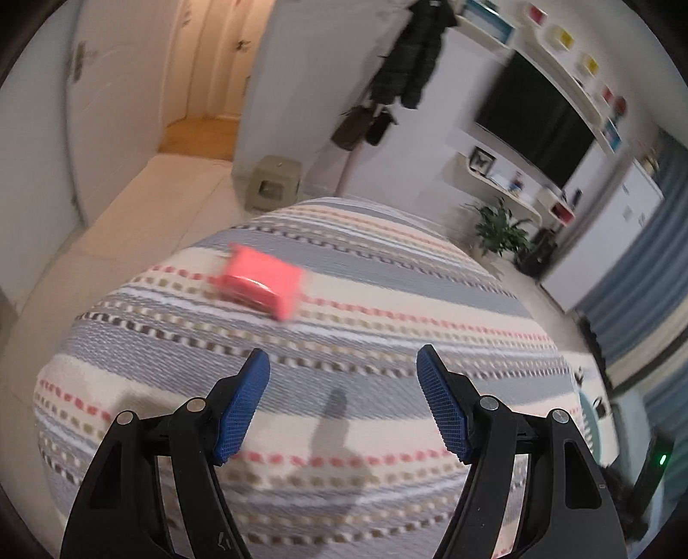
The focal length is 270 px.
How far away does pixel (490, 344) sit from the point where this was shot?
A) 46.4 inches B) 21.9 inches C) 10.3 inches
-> C)
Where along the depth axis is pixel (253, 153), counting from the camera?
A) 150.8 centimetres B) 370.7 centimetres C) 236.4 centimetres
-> A)
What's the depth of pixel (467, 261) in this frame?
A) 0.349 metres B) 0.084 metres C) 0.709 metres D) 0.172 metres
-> A)
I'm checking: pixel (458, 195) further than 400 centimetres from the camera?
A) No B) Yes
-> A)
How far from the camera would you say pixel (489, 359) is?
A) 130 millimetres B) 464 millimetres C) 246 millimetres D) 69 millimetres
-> C)
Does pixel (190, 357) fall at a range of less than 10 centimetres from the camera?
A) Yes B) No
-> B)
